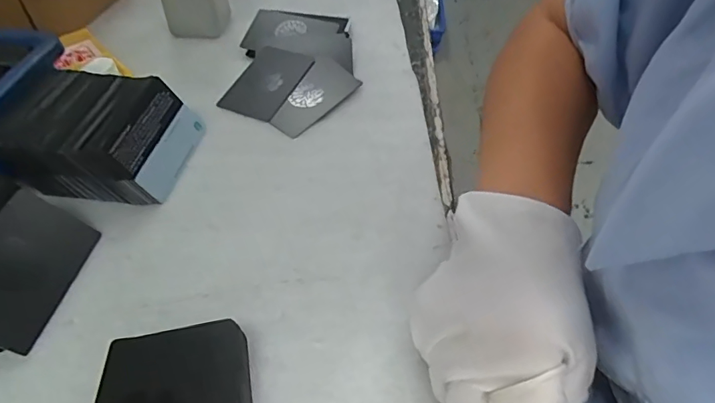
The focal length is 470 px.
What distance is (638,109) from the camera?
21.0cm

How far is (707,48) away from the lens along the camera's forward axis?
188 millimetres

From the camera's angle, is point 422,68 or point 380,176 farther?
point 422,68

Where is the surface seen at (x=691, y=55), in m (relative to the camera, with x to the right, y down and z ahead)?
(0.139, -0.061, 0.194)

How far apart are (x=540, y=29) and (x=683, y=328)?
219mm

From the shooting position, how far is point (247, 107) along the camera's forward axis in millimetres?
399

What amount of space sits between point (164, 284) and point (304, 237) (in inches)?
3.52

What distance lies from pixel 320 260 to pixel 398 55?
0.24 metres

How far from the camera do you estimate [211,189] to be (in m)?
0.34

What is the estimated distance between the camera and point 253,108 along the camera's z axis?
1.307 ft

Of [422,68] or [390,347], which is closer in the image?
[390,347]

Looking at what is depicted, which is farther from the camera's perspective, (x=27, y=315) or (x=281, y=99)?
(x=281, y=99)

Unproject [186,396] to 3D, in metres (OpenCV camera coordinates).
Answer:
(-0.079, 0.091, 0.219)

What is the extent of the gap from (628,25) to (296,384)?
26.6 cm

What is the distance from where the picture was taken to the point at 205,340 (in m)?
0.24

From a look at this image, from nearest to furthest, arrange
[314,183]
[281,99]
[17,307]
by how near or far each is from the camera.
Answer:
[17,307], [314,183], [281,99]

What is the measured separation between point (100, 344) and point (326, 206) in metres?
0.16

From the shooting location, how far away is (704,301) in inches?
6.48

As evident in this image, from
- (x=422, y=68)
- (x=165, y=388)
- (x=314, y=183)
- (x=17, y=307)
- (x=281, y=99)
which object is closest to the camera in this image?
(x=165, y=388)

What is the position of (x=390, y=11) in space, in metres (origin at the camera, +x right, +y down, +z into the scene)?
(0.036, -0.203, 0.502)

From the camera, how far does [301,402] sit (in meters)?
0.24

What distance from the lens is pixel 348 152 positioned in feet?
1.19
